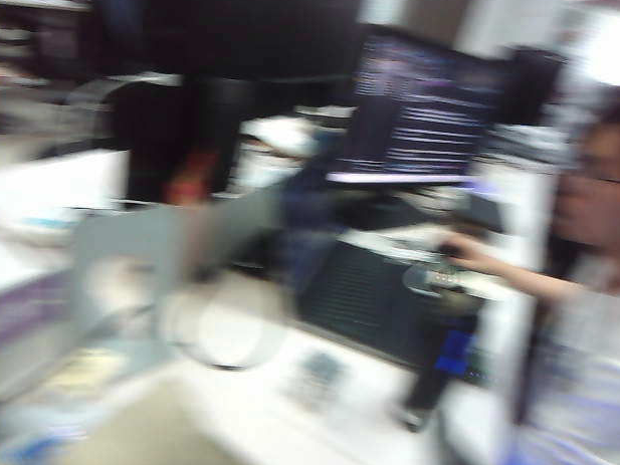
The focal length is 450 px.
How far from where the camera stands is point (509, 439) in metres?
0.764

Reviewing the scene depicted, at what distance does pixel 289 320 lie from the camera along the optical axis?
83.3 centimetres

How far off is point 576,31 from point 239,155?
11.782 ft

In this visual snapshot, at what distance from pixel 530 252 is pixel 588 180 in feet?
2.606

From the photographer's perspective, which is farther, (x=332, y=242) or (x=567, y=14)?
(x=567, y=14)

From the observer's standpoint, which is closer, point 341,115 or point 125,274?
point 125,274

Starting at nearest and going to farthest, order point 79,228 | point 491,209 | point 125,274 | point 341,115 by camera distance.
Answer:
point 79,228 < point 125,274 < point 341,115 < point 491,209

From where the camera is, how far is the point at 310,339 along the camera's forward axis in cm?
81.1

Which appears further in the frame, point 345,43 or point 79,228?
point 345,43

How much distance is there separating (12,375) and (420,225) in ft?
3.656

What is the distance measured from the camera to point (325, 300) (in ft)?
2.965

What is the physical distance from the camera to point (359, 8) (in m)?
1.314

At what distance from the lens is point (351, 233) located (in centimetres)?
123.7

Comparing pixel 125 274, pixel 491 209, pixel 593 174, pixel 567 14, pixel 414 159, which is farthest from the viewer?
pixel 567 14

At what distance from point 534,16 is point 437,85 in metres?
3.016

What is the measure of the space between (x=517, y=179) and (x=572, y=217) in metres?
1.624

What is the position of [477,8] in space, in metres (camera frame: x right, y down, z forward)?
(1.340, -1.789, 3.644)

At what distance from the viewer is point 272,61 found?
105.1 cm

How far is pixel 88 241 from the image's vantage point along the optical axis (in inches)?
22.50

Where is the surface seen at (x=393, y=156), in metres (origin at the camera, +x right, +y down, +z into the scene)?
(0.227, -0.208, 1.237)

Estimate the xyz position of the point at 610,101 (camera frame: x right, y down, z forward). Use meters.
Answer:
(0.433, -0.189, 0.652)

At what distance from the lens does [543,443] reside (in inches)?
27.42

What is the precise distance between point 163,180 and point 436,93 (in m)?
0.734
